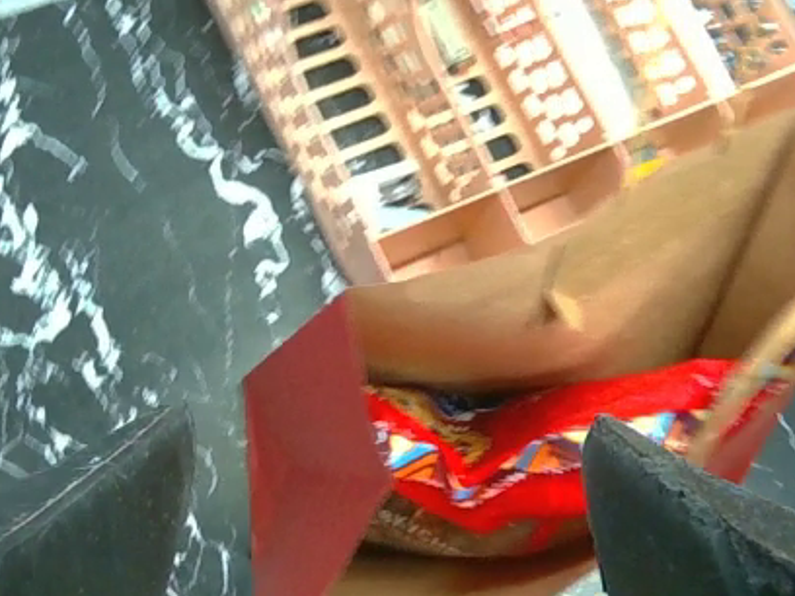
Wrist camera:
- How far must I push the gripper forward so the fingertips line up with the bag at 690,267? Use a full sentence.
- The forward offset of the bag at 690,267 from the gripper's fingertips along the approach axis is 17.0 centimeters.
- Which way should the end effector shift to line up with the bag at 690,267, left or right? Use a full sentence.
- Relative to the end effector, the bag at 690,267 falls on the right.
